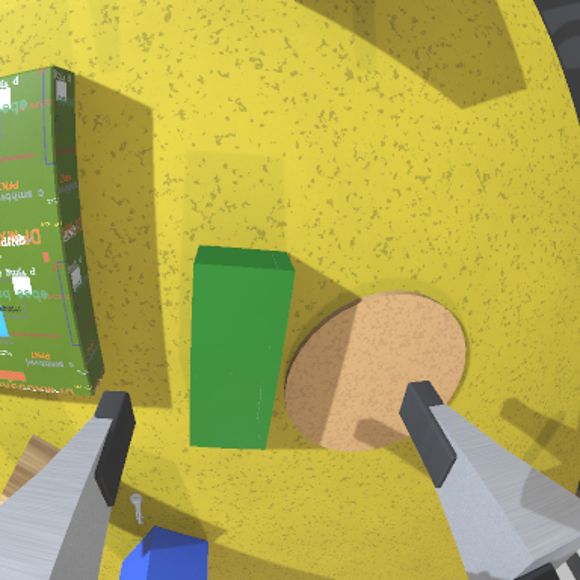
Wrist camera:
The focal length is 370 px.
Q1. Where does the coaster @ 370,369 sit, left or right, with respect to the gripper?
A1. Aligning the TCP with the coaster @ 370,369 requires a shift to the right.

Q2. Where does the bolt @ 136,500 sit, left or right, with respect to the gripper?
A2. Aligning the TCP with the bolt @ 136,500 requires a shift to the left.

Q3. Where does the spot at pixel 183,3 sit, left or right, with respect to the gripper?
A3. Aligning the TCP with the spot at pixel 183,3 requires a shift to the left.

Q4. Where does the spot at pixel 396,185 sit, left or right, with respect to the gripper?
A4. Aligning the TCP with the spot at pixel 396,185 requires a shift to the right.

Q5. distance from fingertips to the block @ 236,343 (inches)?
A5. Right now, the block @ 236,343 is 1.6 in from the gripper tips.

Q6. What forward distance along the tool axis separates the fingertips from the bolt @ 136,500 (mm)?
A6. For the fingertips to be even with the bolt @ 136,500, the arm must advance 53 mm.

